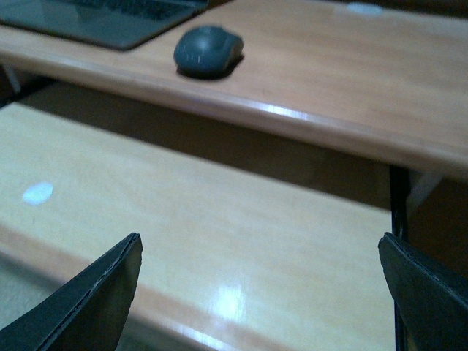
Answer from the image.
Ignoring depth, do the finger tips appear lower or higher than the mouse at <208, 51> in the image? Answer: Lower.
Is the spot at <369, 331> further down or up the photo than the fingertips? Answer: Down.
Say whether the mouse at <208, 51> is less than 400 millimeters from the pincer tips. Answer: Yes.
